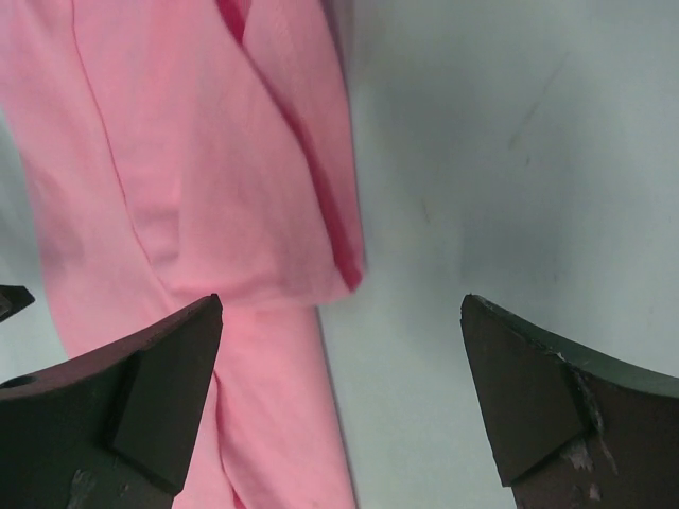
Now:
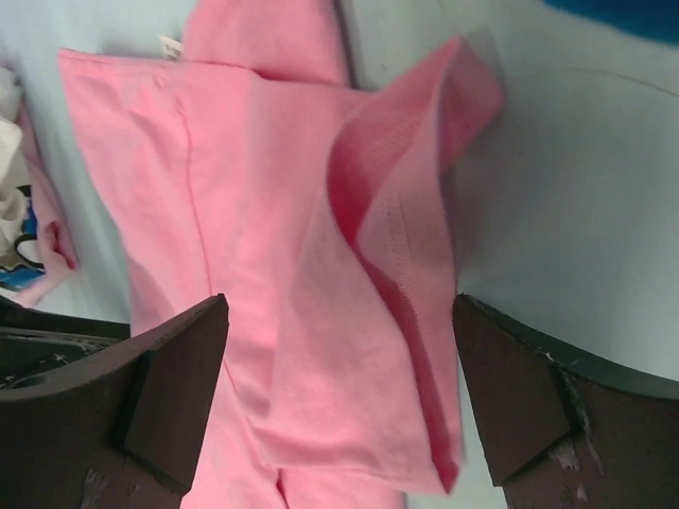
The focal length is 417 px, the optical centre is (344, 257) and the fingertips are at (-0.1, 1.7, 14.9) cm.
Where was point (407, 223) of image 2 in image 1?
[287, 12]
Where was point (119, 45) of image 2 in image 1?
out of view
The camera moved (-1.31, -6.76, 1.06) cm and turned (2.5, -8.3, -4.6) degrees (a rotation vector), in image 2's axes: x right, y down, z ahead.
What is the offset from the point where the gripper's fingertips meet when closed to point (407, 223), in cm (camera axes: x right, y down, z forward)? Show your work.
Match in image 1: (287, 12)
Lens distortion: small
Corrected for the turn = (287, 12) rotated by (-2.5, 8.3, 4.6) degrees = (367, 36)
Shift in y = 36 - 223 = -187 px
Pixels from centre = 36 - 257 = -221 px
Depth = (focal length * move down - pixels from centre * move ahead) / shift = (417 * (-6.76) - (-221) * 1.06) / (-187) = (-2818.92 - (-234.26)) / (-187) = -2584.66 / (-187) = 13.8 cm
Right of the camera = (x - centre x) * depth / focal length = (407 - 344) * 13.8 / 417 = 2.1 cm
Down from the camera = (y - centre y) * depth / focal length = (223 - 257) * 13.8 / 417 = -1.1 cm
Offset = (right, down, depth) - fingertips = (2.1, -1.1, 13.8) - (-0.1, 1.7, 14.9) = (2.2, -2.8, -1.1) cm
Between the fingers? no
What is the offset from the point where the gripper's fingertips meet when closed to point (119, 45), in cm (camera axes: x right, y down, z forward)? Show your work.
Match in image 1: out of view, so can't triangulate
Estimated depth: about 25.2 cm
Right of the camera: about -13.8 cm
Down from the camera: about -13.1 cm
Offset = (right, down, depth) - fingertips = (-13.8, -13.1, 25.2) - (-0.1, 1.7, 14.9) = (-13.7, -14.8, 10.3) cm
Between the fingers? no
